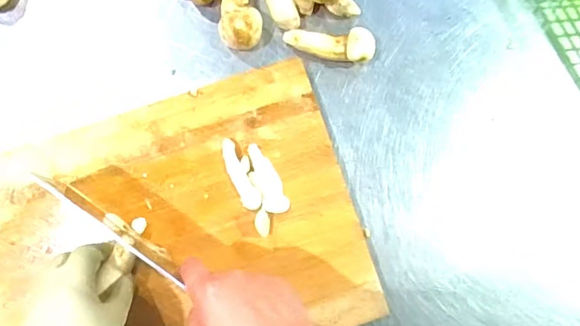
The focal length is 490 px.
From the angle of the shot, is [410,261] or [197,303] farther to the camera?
[410,261]

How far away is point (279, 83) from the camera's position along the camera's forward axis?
509 millimetres

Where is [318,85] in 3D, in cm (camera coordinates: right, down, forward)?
(3.0, -8.4, 53.1)

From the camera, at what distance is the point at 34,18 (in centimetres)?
53.8

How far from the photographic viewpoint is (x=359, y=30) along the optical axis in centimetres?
50.7

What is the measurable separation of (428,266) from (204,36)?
34.2cm

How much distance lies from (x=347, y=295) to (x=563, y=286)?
23.1 centimetres

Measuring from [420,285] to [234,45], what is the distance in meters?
0.315

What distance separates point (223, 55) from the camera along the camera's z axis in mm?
529

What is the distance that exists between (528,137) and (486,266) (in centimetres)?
14.5

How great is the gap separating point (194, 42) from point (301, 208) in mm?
213

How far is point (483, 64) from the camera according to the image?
53.1cm

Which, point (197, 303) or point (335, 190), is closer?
point (197, 303)

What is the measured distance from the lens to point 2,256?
49.2 cm

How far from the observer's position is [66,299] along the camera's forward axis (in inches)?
15.59

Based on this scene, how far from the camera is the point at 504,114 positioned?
529 mm

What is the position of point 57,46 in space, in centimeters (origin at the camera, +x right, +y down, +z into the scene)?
(-25.5, -12.7, 53.7)

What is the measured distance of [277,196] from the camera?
49.5 centimetres

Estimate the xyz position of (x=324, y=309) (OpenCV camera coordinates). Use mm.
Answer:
(35, 148, 497)

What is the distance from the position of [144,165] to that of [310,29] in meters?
0.229

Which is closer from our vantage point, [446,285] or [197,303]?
[197,303]
